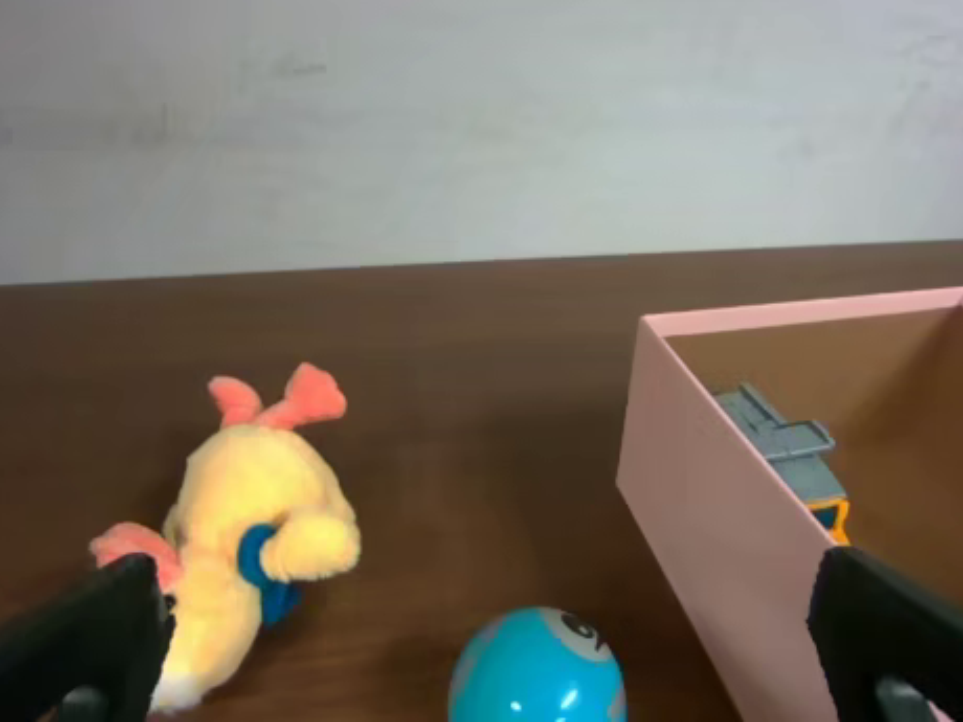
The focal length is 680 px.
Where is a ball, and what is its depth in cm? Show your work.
Location: (539, 670)
Edge pixels: (459, 664), (616, 664)
Apparent size = 616 - 459 = 157 px
Actual size ≈ 5.0 cm
Depth = focal length * actual size / apparent size = 680 * 5.0 / 157 = 21.7 cm
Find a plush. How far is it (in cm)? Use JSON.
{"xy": [258, 524], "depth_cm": 26.8}
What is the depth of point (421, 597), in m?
0.302
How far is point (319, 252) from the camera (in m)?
0.611
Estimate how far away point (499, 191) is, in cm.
61.1
